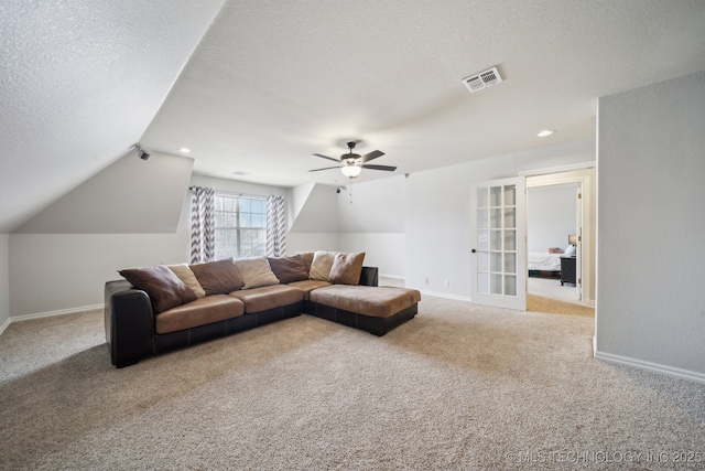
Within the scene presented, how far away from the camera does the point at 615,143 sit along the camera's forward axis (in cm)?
238

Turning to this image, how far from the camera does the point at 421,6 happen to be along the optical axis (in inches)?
57.6

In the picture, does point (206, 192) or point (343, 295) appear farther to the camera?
point (206, 192)

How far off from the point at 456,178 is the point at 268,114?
3.36m

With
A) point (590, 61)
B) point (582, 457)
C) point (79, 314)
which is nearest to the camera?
point (582, 457)

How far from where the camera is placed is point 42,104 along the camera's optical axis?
60.7 inches

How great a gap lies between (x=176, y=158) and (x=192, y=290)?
2251 mm

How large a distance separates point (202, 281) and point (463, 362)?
312 centimetres

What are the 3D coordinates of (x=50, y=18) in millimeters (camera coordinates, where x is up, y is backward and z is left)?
(852, -1049, 1187)

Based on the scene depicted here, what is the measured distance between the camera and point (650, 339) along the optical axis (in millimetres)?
2256

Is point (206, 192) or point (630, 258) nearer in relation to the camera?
point (630, 258)

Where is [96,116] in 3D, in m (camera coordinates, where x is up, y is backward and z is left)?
(0.91, -2.05, 1.96)

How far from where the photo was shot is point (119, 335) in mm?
2316

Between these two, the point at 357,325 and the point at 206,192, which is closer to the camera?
the point at 357,325

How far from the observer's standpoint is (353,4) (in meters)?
1.44

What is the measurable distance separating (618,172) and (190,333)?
4339mm

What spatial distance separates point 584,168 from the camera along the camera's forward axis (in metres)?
3.62

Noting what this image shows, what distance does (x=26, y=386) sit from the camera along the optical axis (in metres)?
2.05

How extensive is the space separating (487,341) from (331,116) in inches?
114

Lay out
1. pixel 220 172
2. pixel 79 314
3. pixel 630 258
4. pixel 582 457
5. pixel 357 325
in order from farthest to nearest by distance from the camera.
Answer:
pixel 220 172 > pixel 79 314 > pixel 357 325 > pixel 630 258 > pixel 582 457

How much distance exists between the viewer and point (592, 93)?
2.38 metres

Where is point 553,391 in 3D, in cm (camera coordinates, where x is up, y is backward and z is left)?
(-114, -195, -147)

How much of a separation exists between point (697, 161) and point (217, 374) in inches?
165
